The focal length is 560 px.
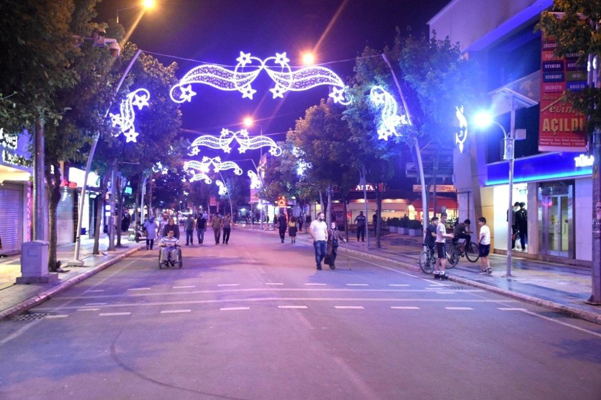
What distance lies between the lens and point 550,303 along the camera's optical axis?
38.7ft

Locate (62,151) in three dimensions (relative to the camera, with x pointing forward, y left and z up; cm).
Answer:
(1612, 684, 139)

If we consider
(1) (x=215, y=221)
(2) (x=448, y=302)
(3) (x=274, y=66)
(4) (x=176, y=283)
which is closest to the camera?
(2) (x=448, y=302)

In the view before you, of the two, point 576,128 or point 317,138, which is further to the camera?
point 317,138

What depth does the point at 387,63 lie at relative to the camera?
20.4 m

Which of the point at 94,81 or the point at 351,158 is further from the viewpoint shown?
the point at 351,158

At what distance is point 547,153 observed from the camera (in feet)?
66.6

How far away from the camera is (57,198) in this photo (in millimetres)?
17672

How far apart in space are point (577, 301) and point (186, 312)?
323 inches

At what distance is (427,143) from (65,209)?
70.9 ft

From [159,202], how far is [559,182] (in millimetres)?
50794

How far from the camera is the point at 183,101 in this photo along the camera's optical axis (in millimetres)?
20562

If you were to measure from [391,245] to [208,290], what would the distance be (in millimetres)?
20711

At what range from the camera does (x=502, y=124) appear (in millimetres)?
23609

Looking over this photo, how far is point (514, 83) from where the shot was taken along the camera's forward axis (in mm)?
22469

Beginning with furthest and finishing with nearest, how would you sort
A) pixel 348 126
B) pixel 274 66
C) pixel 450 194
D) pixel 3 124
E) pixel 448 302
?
1. pixel 450 194
2. pixel 348 126
3. pixel 274 66
4. pixel 448 302
5. pixel 3 124

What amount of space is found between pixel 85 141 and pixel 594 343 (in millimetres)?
13887

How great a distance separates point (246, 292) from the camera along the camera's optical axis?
42.3 feet

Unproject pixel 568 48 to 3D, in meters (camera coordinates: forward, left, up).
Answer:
(10.95, -5.25, 2.97)

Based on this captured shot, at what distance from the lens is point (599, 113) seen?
34.4 feet

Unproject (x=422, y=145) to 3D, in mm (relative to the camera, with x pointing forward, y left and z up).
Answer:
(24797, -5387, 2434)

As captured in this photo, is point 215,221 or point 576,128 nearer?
point 576,128

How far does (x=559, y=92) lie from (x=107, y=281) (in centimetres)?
1267
